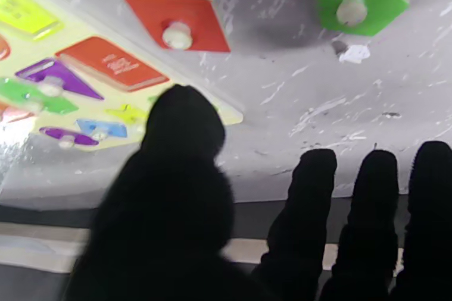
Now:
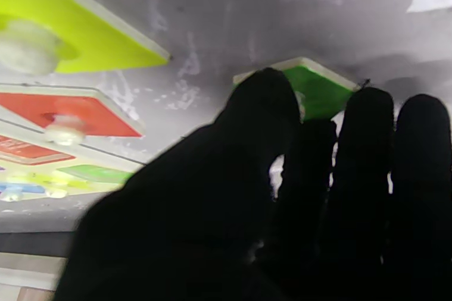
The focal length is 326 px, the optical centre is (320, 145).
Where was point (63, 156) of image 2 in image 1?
[159, 79]
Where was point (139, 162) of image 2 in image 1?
[214, 95]
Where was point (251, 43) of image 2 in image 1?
out of view
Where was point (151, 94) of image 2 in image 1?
out of view
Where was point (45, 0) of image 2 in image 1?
out of view
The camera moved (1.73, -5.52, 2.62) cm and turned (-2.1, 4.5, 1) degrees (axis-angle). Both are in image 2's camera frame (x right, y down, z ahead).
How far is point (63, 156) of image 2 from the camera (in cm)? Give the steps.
In image 1: (159, 79)
Lens distortion: small
With the camera's turn undone = (159, 79) rotated by (2.1, -4.5, -1) degrees = (123, 66)
Disparity in y = 66 - 156 = -90 px
Pixels from centre = 66 - 145 = -79 px
Depth = (focal length * move down - pixels from centre * move ahead) / disparity = (326 * (-5.52) - (-79) * 2.62) / (-90) = (-1799.52 - (-206.98)) / (-90) = -1592.54 / (-90) = 17.7 cm
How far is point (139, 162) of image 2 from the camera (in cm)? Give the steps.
In image 1: (214, 95)
Lens distortion: small
With the camera's turn undone = (214, 95) rotated by (2.1, -4.5, -1) degrees = (183, 83)
Disparity in y = 83 - 162 = -79 px
Pixels from centre = 83 - 145 = -62 px
Depth = (focal length * move down - pixels from centre * move ahead) / disparity = (326 * (-5.52) - (-62) * 2.62) / (-79) = (-1799.52 - (-162.44)) / (-79) = -1637.08 / (-79) = 20.7 cm
